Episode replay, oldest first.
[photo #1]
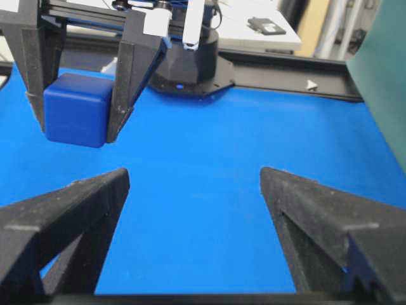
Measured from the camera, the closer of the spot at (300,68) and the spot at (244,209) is the spot at (244,209).
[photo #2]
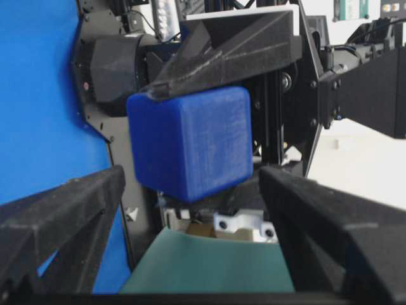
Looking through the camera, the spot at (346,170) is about 3.022 m away.
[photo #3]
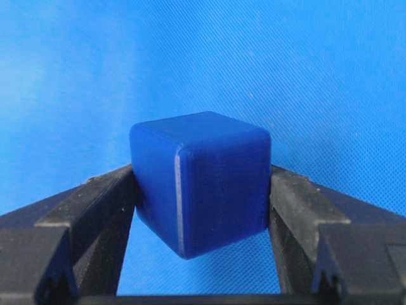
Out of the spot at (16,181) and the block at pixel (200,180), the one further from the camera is the spot at (16,181).
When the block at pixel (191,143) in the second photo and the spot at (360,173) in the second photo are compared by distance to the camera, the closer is the block at pixel (191,143) in the second photo.
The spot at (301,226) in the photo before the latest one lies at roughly 0.119 m from the camera.
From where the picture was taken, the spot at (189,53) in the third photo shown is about 0.224 m away.
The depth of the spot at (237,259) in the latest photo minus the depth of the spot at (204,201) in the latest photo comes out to 0.072 m.
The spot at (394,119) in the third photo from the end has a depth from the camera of 0.699 m.
